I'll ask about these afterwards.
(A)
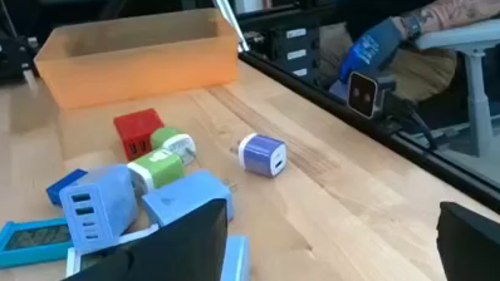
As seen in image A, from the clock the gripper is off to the right.
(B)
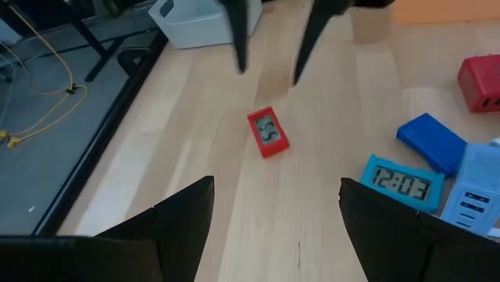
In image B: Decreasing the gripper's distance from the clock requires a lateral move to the right.
